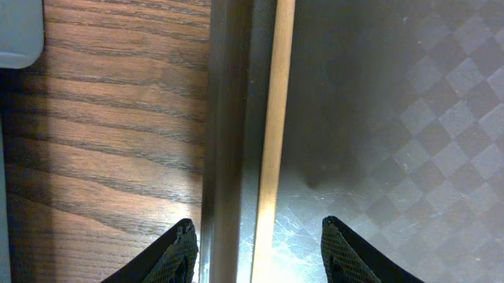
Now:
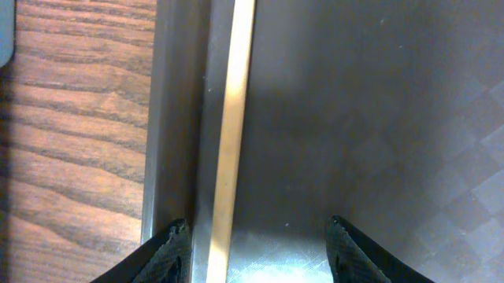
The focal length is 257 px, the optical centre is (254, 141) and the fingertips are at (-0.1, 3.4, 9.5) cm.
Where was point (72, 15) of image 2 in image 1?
[107, 7]
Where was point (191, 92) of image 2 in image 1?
[240, 82]
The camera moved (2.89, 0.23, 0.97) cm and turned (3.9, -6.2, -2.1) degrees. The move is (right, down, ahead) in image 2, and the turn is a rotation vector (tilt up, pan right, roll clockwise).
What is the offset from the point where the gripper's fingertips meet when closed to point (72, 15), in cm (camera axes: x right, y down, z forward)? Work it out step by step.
Match in image 1: (107, 7)
Lens distortion: small
Without the rotation = (107, 7) rotated by (-3.9, 6.2, 2.1) degrees = (150, 30)
Disparity in x = 150 − 72 = 78 px
Pixels from centre = 150 − 254 = -104 px
Depth = (focal length × move right − pixels from centre × move ahead) ÷ disparity = (257 × 2.89 − (-104) × 0.97) ÷ 78 = (742.73 − (-100.88)) ÷ 78 = 843.61 ÷ 78 = 10.8 cm
Right of the camera = (x − centre x) × depth ÷ focal length = (72 − 254) × 10.8 ÷ 257 = -7.6 cm
Down from the camera = (y − centre y) × depth ÷ focal length = (15 − 141) × 10.8 ÷ 257 = -5.3 cm
Offset = (right, down, depth) − fingertips = (-7.6, -5.3, 10.8) − (-0.1, 3.4, 9.5) = (-7.5, -8.7, 1.3) cm
Between the fingers? no
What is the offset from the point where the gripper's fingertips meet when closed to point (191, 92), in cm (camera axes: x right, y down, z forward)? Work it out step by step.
Match in image 1: (240, 82)
Lens distortion: small
Without the rotation = (240, 82) rotated by (-3.9, 6.2, 2.1) degrees = (270, 100)
Disparity in x = 270 − 191 = 79 px
Pixels from centre = 270 − 254 = 16 px
Depth = (focal length × move right − pixels from centre × move ahead) ÷ disparity = (257 × 2.89 − 16 × 0.97) ÷ 79 = (742.73 − 15.52) ÷ 79 = 727.21 ÷ 79 = 9.2 cm
Right of the camera = (x − centre x) × depth ÷ focal length = (191 − 254) × 9.2 ÷ 257 = -2.3 cm
Down from the camera = (y − centre y) × depth ÷ focal length = (92 − 141) × 9.2 ÷ 257 = -1.8 cm
Offset = (right, down, depth) − fingertips = (-2.3, -1.8, 9.2) − (-0.1, 3.4, 9.5) = (-2.2, -5.2, -0.3) cm
Between the fingers? no
